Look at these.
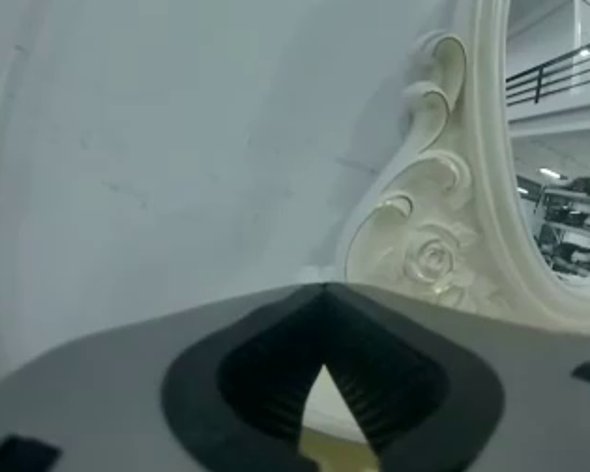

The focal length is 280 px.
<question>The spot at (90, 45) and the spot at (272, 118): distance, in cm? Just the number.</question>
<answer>31.5</answer>
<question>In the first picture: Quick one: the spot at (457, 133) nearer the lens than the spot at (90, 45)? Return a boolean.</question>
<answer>True</answer>
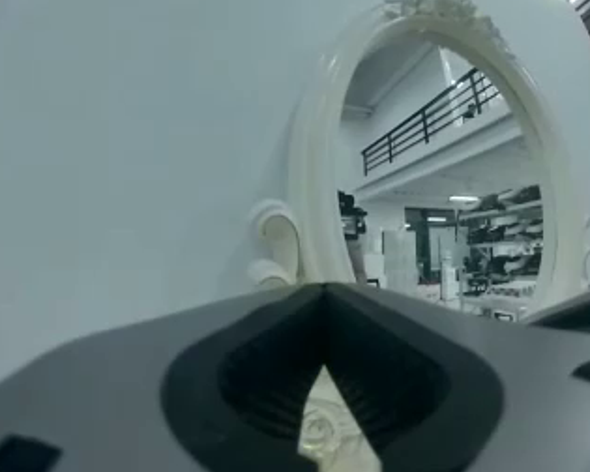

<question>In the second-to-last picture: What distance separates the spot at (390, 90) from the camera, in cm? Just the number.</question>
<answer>28.4</answer>
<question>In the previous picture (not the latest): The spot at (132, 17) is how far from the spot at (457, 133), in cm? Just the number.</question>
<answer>45.5</answer>
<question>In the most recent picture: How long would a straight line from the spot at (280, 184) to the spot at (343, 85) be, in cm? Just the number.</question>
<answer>14.8</answer>
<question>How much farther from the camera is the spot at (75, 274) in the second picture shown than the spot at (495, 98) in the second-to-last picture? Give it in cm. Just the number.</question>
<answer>9.0</answer>
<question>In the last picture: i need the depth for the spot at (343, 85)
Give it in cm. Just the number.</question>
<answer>30.2</answer>
